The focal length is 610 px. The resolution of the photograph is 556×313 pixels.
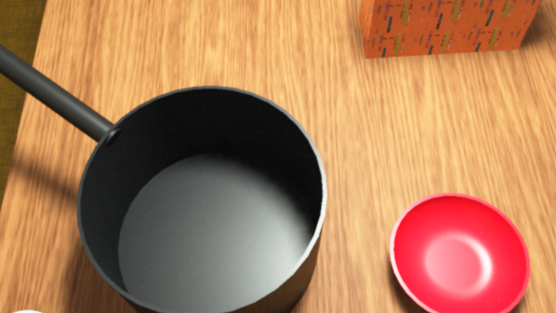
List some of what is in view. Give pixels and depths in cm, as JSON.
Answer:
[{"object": "bowl", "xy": [459, 258], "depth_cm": 57.1}, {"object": "pot", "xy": [191, 202], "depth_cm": 60.3}]

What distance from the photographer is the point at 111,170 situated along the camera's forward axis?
0.54 m

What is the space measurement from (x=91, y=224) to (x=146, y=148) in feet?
0.32

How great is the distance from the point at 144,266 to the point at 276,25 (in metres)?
0.32

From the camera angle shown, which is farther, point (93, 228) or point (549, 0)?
point (549, 0)

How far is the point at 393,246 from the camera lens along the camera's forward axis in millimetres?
552

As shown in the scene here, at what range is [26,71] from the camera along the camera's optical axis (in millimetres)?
526

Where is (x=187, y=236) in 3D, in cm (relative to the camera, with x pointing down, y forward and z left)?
(7.6, 58.7, 8.7)

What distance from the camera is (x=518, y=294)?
0.53 m

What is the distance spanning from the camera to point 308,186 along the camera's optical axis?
22.30 inches

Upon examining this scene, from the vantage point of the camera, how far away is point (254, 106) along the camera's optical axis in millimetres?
542

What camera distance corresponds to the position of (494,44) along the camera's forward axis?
2.212ft

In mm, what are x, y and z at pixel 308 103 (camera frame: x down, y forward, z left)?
(-57, 659, -32)

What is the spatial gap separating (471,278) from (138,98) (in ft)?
1.26

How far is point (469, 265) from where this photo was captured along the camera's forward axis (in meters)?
0.57

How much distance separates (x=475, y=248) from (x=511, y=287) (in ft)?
0.15
